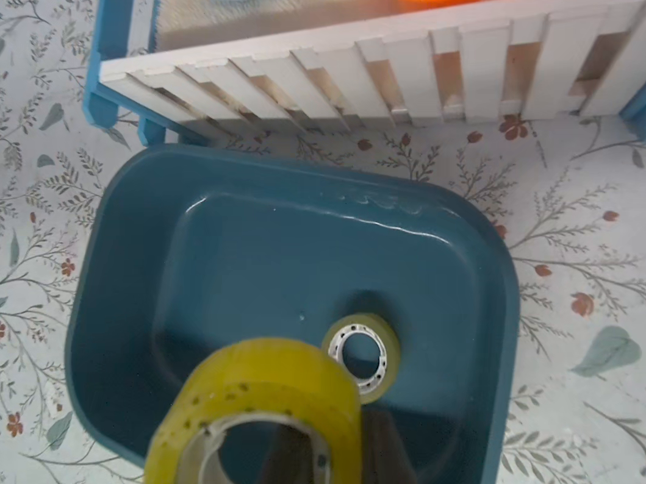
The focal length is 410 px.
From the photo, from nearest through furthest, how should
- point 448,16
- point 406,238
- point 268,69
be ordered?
point 448,16, point 268,69, point 406,238

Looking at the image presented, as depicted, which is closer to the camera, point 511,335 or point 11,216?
point 511,335

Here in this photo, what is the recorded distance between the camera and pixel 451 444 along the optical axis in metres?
0.239

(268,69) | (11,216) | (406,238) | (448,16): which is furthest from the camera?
(11,216)

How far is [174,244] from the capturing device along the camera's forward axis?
310mm

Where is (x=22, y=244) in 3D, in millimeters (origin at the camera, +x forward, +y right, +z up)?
(381, -272, -1)

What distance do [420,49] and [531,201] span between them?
0.115 m

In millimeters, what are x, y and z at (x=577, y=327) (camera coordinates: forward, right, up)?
(222, 137, -42)

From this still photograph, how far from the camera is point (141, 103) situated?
0.248 meters

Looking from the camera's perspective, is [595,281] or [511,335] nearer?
[511,335]

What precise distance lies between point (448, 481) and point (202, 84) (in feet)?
0.787

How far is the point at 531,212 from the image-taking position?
0.764 feet

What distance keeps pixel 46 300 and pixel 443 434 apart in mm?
335

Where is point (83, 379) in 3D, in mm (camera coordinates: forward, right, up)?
(261, -146, -77)

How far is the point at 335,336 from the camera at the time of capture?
0.820 feet

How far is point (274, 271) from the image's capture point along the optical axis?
0.284 m

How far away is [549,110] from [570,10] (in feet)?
0.281

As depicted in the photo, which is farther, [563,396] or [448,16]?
[563,396]

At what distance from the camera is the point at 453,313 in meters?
0.242

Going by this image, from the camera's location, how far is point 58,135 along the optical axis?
378 millimetres

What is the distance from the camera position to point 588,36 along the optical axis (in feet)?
0.500

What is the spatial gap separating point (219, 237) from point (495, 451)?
0.210 m

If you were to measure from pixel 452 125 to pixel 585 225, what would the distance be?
0.092 metres
